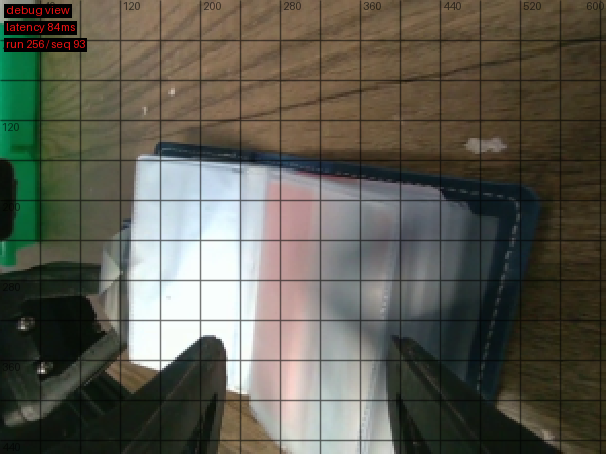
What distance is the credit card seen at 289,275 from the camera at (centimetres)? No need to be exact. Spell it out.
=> twelve centimetres
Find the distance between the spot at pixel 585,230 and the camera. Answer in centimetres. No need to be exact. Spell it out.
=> eight centimetres
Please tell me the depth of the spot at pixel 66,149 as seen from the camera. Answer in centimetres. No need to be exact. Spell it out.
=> thirty-two centimetres
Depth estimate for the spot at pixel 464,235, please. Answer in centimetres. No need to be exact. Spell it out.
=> nine centimetres
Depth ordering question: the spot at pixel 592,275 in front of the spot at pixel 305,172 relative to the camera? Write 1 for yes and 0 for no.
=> 1
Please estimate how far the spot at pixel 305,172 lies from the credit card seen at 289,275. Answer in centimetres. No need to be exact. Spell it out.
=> four centimetres
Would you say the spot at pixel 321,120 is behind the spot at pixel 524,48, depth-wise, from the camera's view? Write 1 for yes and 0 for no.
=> 1
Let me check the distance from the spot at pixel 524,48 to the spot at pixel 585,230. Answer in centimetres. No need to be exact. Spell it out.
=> four centimetres
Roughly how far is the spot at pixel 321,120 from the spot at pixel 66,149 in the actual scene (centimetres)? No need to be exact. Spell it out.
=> twenty-nine centimetres
